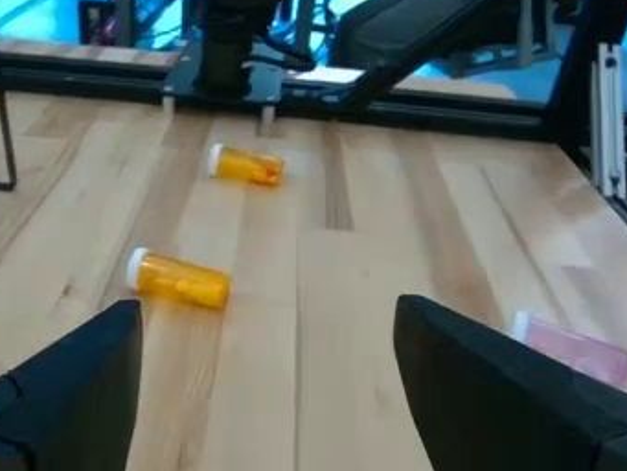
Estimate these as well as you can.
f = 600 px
Which is at less depth: the spot at (399, 414) or the spot at (190, 61)? Answer in a sentence. Answer: Of the two, the spot at (399, 414) and the spot at (190, 61), the one nearest the camera is the spot at (399, 414).
The spot at (157, 68): less than 100 centimetres from camera? Answer: Yep.
Does the spot at (429, 83) fall at a range of less than 100 centimetres from the camera? Answer: Yep.
